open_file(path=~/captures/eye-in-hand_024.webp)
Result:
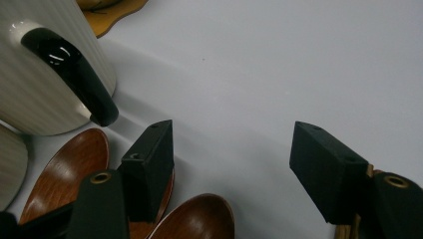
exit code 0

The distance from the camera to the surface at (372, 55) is 19.6 centimeters.
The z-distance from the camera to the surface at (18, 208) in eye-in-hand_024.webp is 13.6 centimeters.
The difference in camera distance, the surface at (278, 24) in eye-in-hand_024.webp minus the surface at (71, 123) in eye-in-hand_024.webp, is 7.3 centimeters.
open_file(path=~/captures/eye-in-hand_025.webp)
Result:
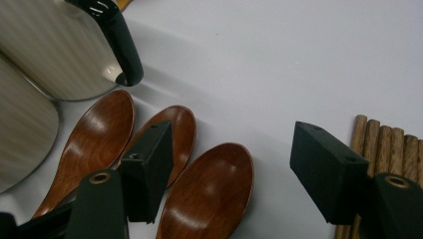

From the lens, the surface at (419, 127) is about 14.8 centimeters away.
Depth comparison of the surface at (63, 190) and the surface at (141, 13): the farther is the surface at (141, 13).
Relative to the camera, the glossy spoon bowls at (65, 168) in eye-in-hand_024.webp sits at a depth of 13.9 centimeters.
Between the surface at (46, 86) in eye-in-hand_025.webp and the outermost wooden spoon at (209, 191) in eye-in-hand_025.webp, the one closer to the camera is the outermost wooden spoon at (209, 191) in eye-in-hand_025.webp.
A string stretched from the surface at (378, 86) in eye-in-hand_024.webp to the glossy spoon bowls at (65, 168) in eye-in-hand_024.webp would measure 24.2 centimeters.
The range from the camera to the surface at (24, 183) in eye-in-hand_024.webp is 14.5 centimeters.
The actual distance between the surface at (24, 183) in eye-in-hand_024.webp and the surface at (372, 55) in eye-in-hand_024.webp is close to 29.5 centimeters.
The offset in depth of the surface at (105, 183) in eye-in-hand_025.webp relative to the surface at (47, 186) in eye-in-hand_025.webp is -8.1 centimeters.
